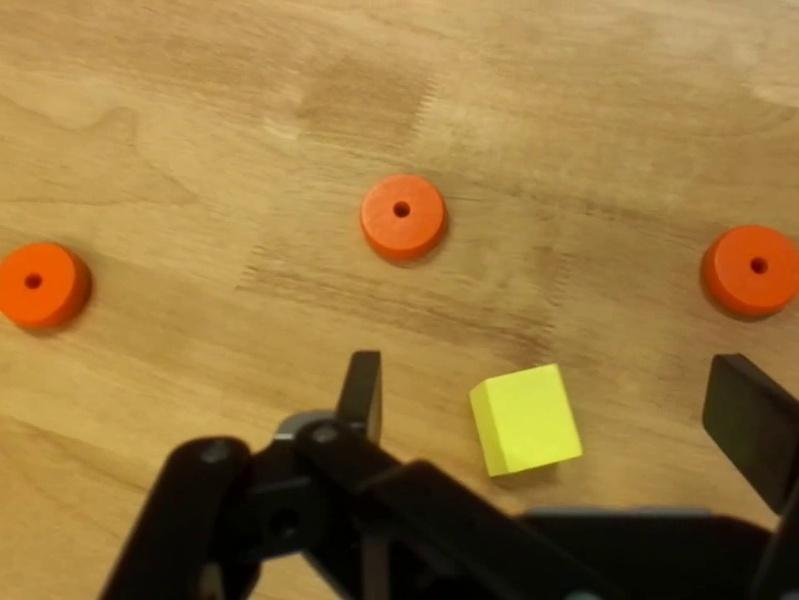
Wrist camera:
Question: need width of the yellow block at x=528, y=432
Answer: approx. 1.4 inches

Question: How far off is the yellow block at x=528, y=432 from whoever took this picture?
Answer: approx. 8.5 inches

